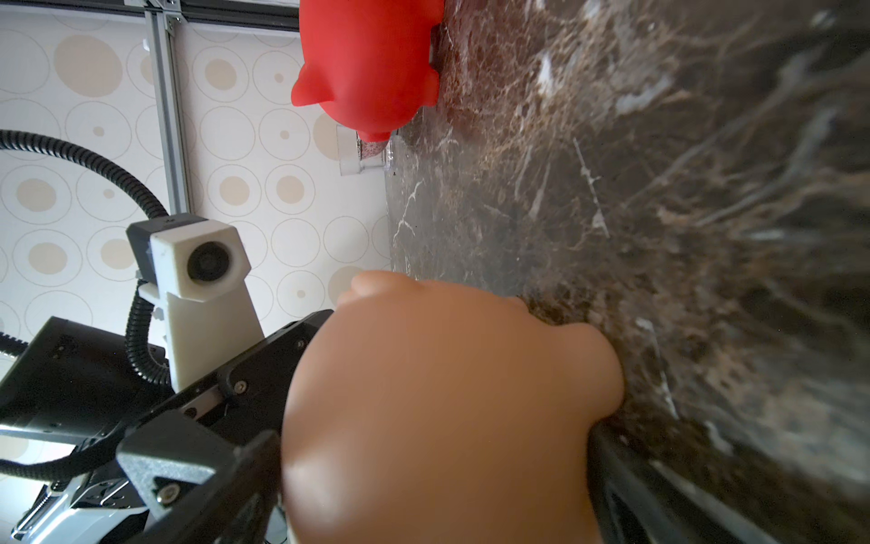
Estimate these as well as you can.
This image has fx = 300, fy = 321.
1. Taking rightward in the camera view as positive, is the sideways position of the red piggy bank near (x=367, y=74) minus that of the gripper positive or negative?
negative
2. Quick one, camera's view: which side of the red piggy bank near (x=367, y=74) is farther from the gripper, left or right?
left
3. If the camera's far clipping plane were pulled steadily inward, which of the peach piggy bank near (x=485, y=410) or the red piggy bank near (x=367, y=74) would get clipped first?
the red piggy bank
